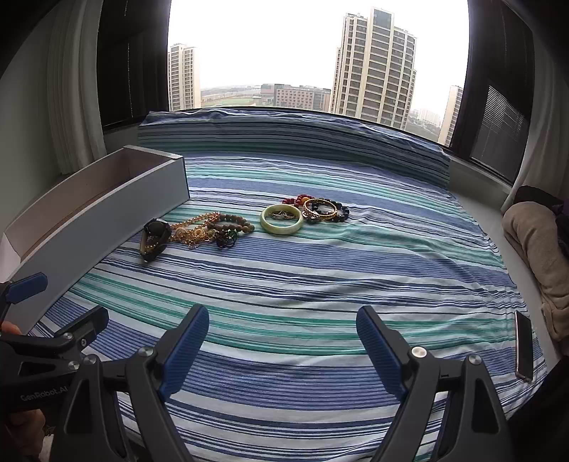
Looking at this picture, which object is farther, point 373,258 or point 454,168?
point 454,168

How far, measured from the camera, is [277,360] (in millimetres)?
214

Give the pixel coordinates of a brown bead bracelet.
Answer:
[233, 222]

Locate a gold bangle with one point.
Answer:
(320,208)

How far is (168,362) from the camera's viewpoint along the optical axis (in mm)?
64

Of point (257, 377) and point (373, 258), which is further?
point (373, 258)

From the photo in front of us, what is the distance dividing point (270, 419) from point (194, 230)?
0.31 metres

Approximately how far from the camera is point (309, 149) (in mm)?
657

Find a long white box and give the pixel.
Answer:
(88,227)

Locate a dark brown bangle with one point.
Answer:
(154, 237)

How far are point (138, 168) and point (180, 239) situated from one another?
33.1cm

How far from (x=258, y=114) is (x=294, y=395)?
736 mm

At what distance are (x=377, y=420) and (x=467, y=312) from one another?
24.3cm

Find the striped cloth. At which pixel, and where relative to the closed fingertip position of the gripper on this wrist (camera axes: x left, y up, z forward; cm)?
(320, 283), offset (-4.9, -1.8, 16.9)

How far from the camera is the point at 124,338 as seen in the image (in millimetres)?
203

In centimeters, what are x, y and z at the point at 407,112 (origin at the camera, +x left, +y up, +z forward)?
(-50.3, 53.7, 67.0)

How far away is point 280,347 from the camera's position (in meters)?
0.23

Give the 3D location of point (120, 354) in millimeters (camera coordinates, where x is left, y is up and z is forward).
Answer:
(198, -134, 186)

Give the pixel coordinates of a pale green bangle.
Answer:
(282, 220)

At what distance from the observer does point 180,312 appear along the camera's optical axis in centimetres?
24.7

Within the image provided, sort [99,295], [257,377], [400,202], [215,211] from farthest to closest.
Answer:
[400,202] → [215,211] → [99,295] → [257,377]

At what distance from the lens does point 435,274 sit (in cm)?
31.7

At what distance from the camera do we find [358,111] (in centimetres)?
70.6
